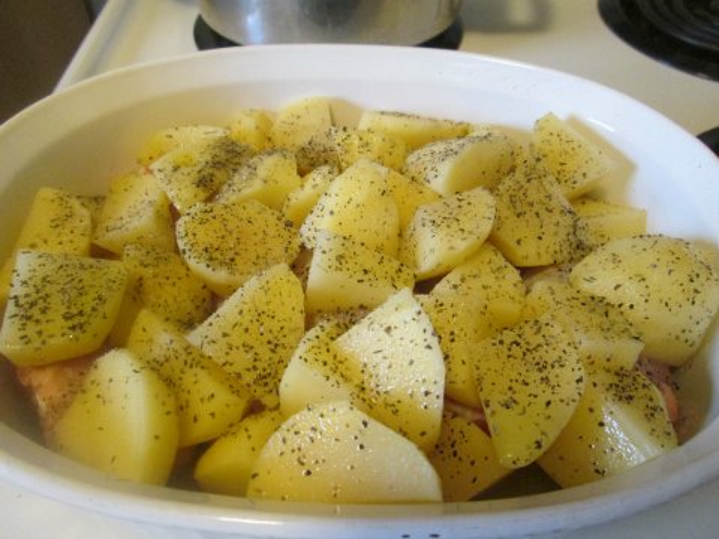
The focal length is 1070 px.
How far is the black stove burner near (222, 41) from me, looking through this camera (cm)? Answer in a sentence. Seen from the camera, the black stove burner near (222, 41) lies at a depth of 71.4cm.
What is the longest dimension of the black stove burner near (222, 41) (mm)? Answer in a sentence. The object referred to as the black stove burner near (222, 41) is roughly 180mm long.
